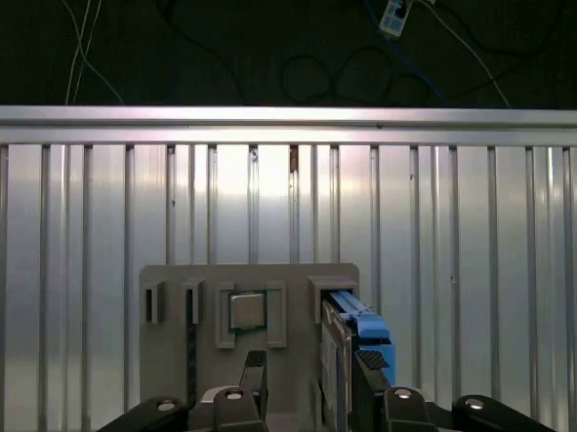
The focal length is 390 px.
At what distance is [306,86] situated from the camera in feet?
4.068

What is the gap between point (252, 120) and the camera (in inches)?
14.97

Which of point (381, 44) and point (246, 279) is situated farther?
point (381, 44)

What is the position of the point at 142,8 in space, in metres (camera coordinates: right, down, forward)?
(-0.468, -0.665, 1.227)

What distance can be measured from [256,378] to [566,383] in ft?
1.322

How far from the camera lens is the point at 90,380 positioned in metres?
0.364

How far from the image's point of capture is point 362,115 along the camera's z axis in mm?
384

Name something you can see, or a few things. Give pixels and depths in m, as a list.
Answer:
- small square silver chip (248, 312): 0.355 m

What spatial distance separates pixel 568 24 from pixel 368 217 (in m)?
1.396

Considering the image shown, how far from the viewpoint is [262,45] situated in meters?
1.236

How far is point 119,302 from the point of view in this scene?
1.207ft

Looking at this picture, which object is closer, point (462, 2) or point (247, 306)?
point (247, 306)

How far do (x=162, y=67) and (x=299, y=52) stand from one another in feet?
1.439

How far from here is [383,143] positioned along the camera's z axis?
1.267ft

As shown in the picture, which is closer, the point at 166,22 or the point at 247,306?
the point at 247,306

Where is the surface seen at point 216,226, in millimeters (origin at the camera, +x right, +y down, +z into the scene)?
(-70, 10, 375)

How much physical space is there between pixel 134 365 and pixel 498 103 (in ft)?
4.368

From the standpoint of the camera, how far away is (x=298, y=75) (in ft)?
4.066
